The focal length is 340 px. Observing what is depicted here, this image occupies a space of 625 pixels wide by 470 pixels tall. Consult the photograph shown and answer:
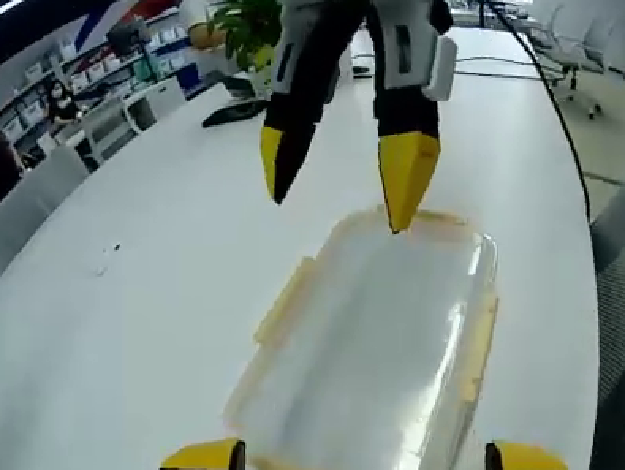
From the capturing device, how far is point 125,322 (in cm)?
32.5

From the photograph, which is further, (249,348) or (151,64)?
(151,64)

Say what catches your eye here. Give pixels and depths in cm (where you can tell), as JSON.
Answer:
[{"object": "clear plastic container", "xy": [372, 356]}, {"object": "potted plant", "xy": [238, 34], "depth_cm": 69.7}, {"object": "white table", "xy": [133, 326], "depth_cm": 31.6}, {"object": "black cable", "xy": [532, 57]}]

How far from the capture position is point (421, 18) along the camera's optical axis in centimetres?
12.5

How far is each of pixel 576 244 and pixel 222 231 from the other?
38.4 centimetres

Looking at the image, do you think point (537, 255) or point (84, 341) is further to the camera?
point (84, 341)

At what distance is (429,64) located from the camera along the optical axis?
0.129m

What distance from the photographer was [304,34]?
6.82 inches

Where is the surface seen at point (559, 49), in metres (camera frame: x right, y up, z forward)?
(1.863, 1.644, 1.869)

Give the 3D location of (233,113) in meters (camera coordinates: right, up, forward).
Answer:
(-0.199, 0.299, 0.768)

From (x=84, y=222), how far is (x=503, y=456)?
78.0cm

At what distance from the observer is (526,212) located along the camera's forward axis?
0.293 m

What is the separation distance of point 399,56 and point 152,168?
0.674 meters

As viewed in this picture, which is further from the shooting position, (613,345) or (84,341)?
(84,341)

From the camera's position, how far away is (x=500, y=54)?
0.852 metres

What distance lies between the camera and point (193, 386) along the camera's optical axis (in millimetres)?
241

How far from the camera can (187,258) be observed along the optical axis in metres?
0.373

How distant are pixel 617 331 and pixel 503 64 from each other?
843 mm
